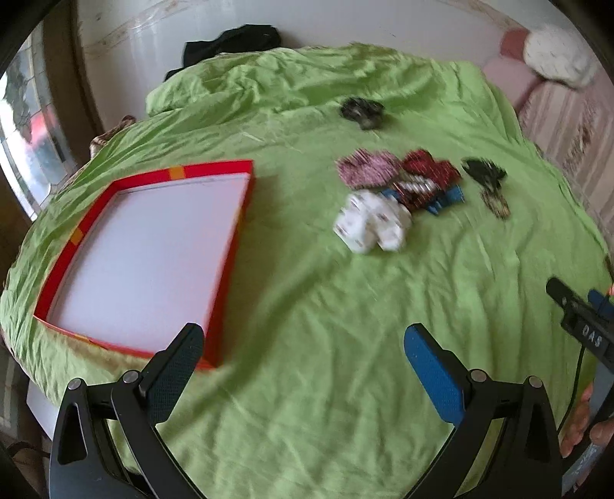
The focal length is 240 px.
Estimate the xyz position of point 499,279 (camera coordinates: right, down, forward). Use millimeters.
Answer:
(209, 24, 190)

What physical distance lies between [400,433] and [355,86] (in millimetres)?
635

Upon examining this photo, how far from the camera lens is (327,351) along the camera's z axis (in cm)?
16.0

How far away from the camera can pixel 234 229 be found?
209 millimetres

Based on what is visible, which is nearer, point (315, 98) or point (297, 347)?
point (297, 347)

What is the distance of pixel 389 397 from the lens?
135mm

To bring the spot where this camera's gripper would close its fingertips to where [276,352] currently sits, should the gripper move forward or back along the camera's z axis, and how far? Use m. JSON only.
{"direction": "forward", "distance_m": 0.030}

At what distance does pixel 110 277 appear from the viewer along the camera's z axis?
0.641ft

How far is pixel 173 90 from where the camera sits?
48.9 cm

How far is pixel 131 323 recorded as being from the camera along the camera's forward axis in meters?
0.165

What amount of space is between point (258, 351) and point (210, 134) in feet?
1.561

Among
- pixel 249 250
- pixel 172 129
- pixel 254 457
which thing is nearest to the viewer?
pixel 254 457

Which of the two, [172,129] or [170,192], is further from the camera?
[172,129]

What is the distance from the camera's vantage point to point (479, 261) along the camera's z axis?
0.209 meters

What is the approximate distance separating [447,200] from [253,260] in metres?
0.258

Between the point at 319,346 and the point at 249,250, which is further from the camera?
the point at 249,250

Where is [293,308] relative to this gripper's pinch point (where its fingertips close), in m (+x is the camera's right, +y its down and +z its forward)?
(-0.009, 0.006, 0.053)

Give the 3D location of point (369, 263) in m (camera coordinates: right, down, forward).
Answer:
(0.060, 0.006, 0.215)

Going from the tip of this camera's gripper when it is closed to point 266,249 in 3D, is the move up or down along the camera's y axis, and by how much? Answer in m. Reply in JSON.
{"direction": "up", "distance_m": 0.042}

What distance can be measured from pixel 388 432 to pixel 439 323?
0.318 feet

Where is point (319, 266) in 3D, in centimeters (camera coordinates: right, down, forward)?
(1.3, 0.9, 21.3)

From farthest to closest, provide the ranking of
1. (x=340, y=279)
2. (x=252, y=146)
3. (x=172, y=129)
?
(x=172, y=129), (x=252, y=146), (x=340, y=279)

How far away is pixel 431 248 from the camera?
0.226 m

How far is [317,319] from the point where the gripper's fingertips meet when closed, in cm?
4.9

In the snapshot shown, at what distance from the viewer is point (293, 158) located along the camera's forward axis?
34.2 centimetres

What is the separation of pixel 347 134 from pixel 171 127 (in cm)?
41.2

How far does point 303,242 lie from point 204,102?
0.505 metres
